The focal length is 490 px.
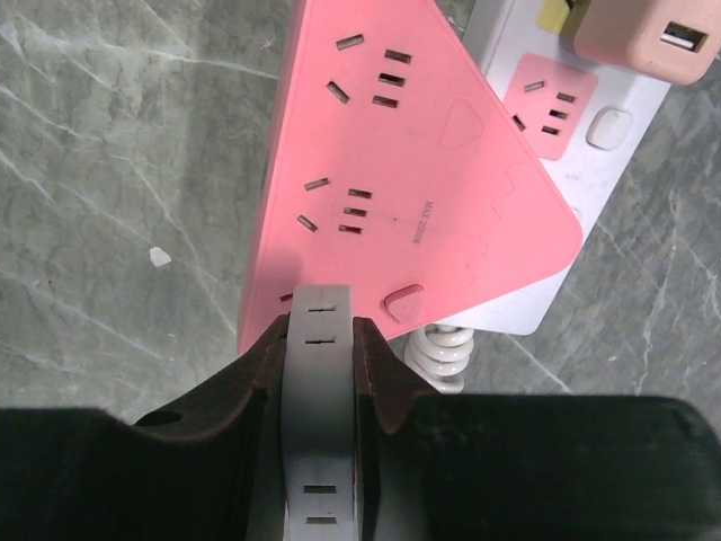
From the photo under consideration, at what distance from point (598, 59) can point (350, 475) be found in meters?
0.14

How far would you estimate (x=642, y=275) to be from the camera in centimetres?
28.1

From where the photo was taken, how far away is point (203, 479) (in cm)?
5.7

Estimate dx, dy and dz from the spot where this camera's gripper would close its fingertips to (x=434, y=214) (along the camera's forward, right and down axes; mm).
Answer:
(15, 35, -37)

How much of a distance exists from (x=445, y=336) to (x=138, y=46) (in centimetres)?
18.0

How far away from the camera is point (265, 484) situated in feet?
0.31

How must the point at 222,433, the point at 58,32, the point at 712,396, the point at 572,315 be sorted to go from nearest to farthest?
the point at 222,433 < the point at 58,32 < the point at 572,315 < the point at 712,396

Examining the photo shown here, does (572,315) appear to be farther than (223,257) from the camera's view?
Yes

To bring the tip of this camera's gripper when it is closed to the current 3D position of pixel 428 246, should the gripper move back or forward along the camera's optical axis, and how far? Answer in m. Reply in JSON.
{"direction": "forward", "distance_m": 0.021}

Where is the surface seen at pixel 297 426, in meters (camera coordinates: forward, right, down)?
(0.106, -0.014, 0.034)

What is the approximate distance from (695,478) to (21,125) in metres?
0.22

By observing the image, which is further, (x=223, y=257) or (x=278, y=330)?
(x=223, y=257)

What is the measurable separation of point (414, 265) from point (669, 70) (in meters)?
0.09

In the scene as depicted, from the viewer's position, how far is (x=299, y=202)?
0.502ft

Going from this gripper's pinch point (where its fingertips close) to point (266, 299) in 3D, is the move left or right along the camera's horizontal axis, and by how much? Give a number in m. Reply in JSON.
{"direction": "left", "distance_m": 0.022}

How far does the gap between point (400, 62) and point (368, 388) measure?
3.66 inches

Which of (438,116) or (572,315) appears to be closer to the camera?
(438,116)

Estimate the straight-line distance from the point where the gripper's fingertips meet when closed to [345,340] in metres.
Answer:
0.03

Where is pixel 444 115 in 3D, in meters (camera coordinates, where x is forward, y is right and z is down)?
(0.147, 0.025, -0.047)

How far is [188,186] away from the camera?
0.666ft

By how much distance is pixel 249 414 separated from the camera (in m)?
0.08

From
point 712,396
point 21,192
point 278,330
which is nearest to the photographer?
point 278,330

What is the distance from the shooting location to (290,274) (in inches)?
6.50

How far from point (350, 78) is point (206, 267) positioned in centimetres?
12.2

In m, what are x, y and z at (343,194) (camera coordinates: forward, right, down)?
(0.154, -0.006, -0.024)

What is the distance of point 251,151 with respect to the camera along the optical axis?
20.1 centimetres

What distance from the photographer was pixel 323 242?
161mm
